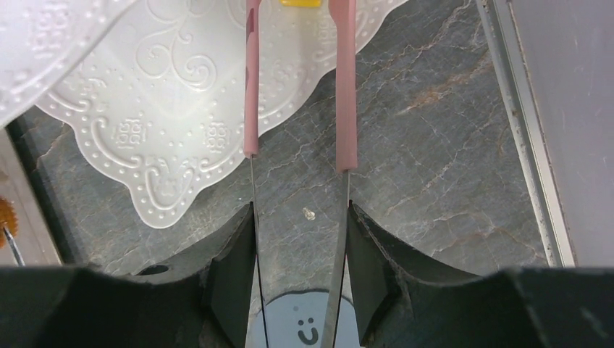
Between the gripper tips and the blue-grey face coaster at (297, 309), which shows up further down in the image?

The blue-grey face coaster at (297, 309)

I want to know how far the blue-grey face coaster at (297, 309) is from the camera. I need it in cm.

22.8cm

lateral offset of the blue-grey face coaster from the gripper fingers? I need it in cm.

Left: 0.4cm

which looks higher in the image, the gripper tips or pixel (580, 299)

The gripper tips

